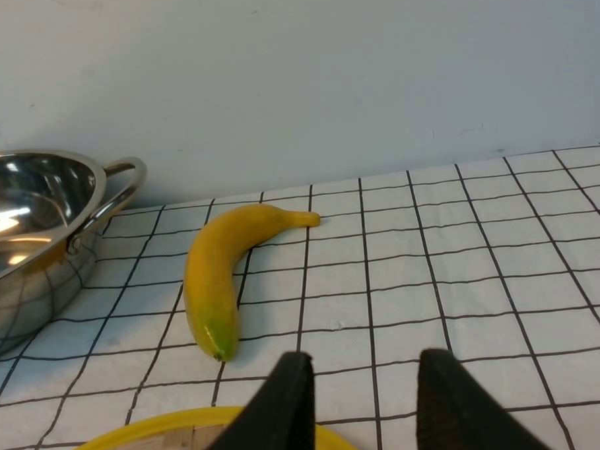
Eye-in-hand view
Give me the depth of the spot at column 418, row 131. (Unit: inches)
20.4 inches
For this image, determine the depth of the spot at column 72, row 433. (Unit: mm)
324 millimeters
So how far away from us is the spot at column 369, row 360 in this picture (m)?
0.334 meters
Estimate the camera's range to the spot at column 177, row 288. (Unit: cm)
43.1 centimeters
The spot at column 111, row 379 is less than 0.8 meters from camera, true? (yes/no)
Yes
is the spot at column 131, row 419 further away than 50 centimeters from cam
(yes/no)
No
